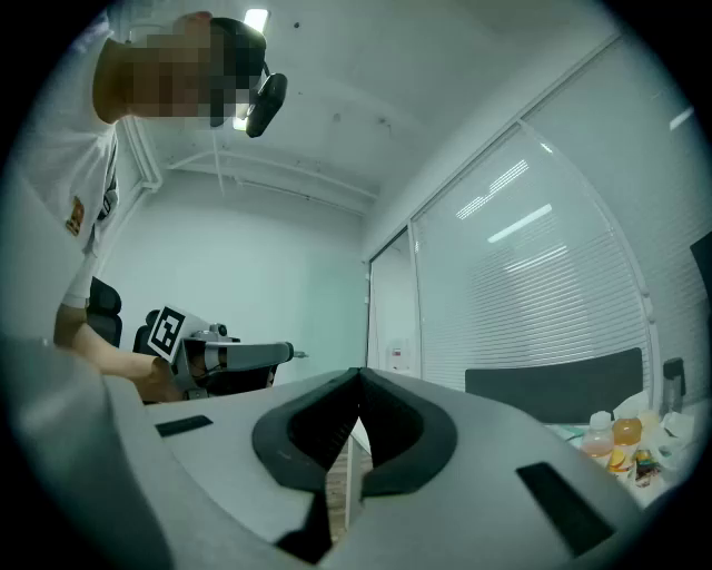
* **distance from camera to the spot at x=260, y=218:** 2.13 metres
* **real distance the spot at x=415, y=184 to the spot at x=260, y=351:** 1.97 metres
* **sensor-to-spot at x=260, y=351 distance:** 0.17 metres
* **farthest of the spot at x=394, y=196 and the spot at x=460, y=157:** The spot at x=394, y=196
* **front-most of the spot at x=273, y=292, the spot at x=317, y=167:** The spot at x=273, y=292
* **the spot at x=415, y=184 depth value:** 1.59 metres
* **spatial distance the spot at x=460, y=157 to the spot at x=260, y=218:** 2.48 metres
